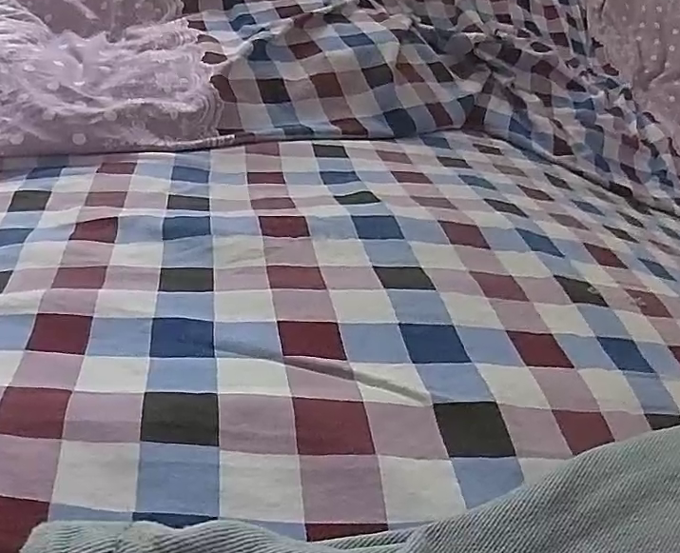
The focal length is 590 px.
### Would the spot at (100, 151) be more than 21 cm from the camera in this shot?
Yes

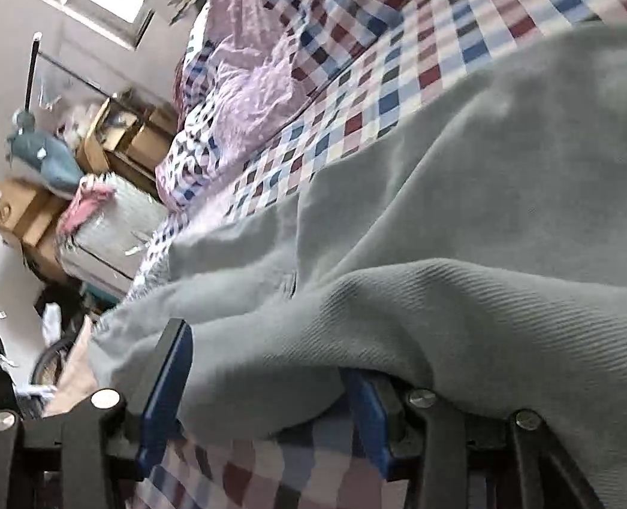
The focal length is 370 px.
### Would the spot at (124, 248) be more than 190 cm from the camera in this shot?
No

